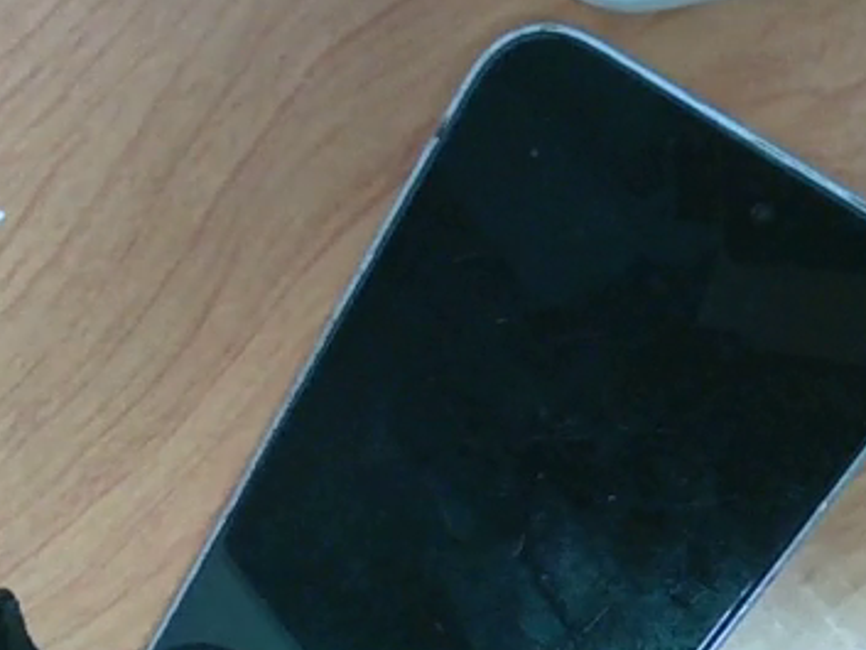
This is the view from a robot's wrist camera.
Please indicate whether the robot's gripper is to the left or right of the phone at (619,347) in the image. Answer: left
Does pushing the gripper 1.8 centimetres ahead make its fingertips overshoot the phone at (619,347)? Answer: No.
